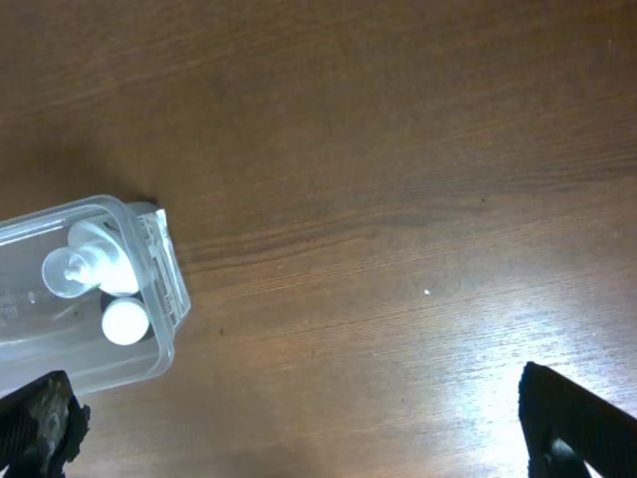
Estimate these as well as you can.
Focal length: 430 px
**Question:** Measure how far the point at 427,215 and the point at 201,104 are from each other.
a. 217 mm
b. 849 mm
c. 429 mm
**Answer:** a

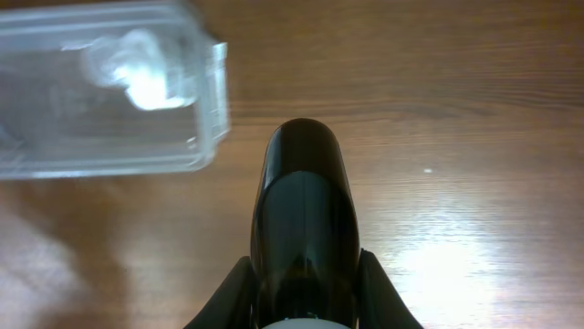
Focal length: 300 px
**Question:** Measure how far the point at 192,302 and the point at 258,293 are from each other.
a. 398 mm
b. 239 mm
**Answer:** a

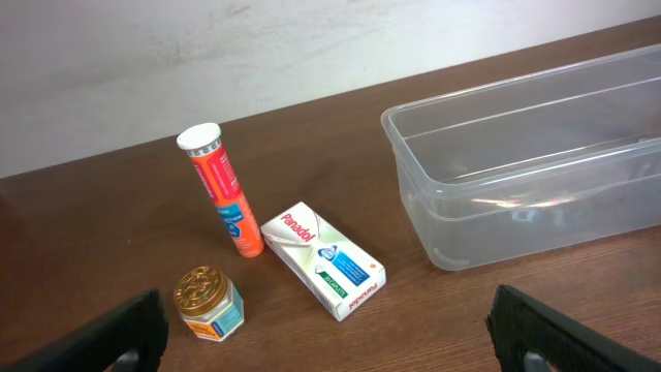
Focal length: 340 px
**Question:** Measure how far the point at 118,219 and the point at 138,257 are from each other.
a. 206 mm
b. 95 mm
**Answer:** b

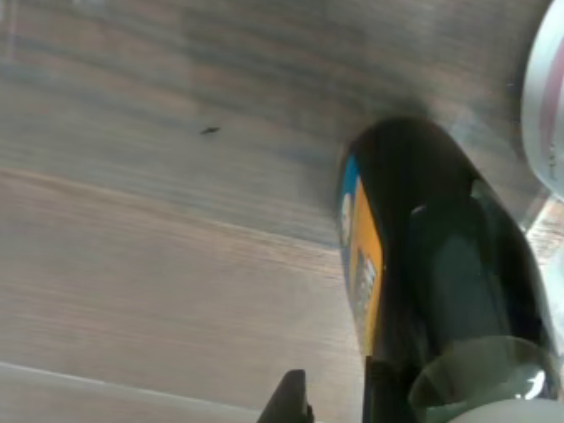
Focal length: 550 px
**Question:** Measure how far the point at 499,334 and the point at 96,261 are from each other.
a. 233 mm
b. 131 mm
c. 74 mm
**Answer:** b

